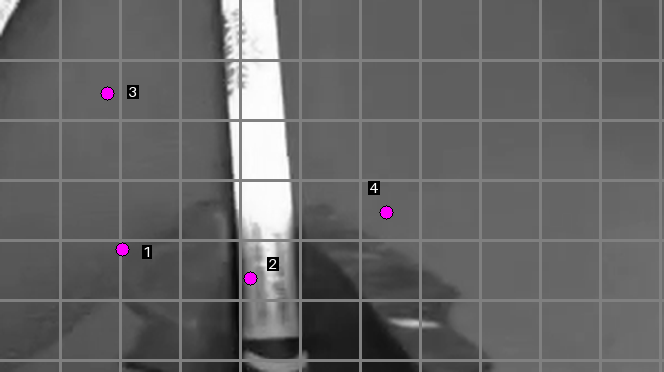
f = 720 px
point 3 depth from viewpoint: 11 centimeters
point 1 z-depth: 11 centimeters
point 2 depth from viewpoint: 11 centimeters
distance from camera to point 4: 12 centimeters
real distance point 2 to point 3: 4 centimeters
